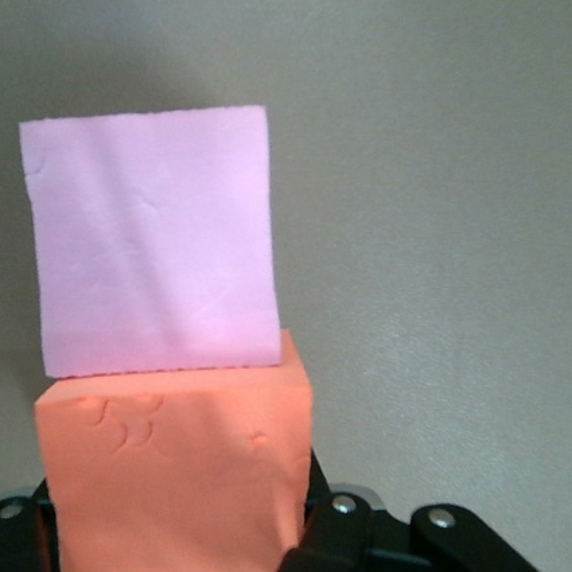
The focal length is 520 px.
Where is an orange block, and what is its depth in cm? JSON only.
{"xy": [176, 469], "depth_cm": 10.6}
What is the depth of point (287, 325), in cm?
18.5
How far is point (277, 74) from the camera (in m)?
0.178
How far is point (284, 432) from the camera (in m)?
0.107
